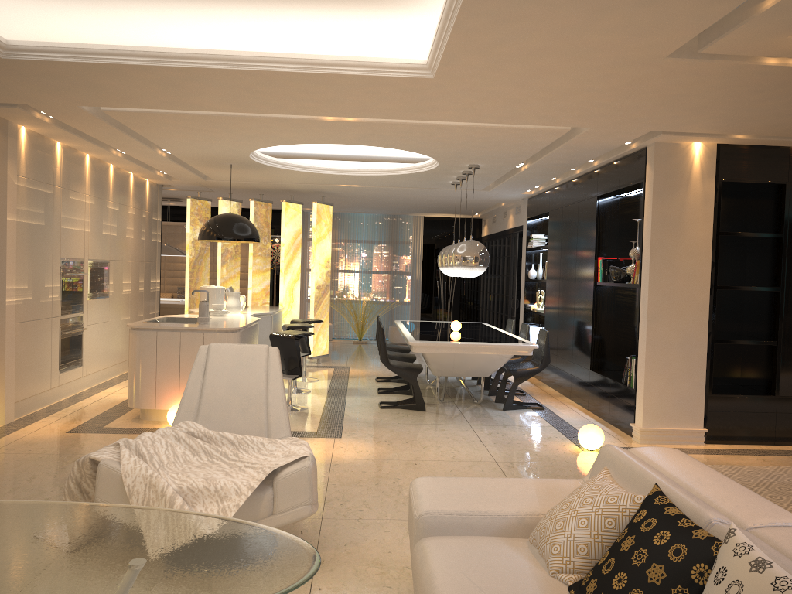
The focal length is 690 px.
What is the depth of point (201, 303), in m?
6.773
